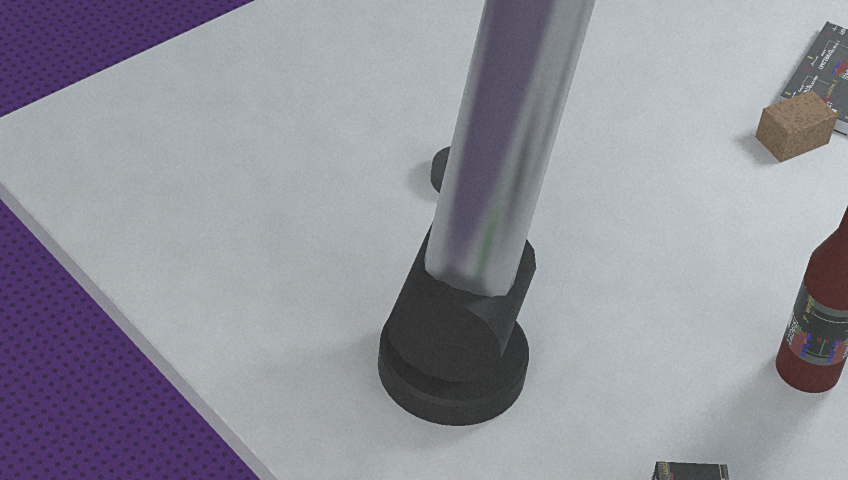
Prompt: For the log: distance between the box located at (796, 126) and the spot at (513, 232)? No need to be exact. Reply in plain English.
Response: Approximately 50cm.

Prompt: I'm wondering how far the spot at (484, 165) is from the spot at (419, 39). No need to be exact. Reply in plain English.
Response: About 57cm apart.

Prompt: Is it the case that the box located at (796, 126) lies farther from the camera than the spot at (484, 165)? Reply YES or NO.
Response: YES

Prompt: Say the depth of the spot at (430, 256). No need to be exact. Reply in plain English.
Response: Estimated at 164cm.

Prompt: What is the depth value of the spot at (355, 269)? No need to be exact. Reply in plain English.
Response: I'd say 184cm.

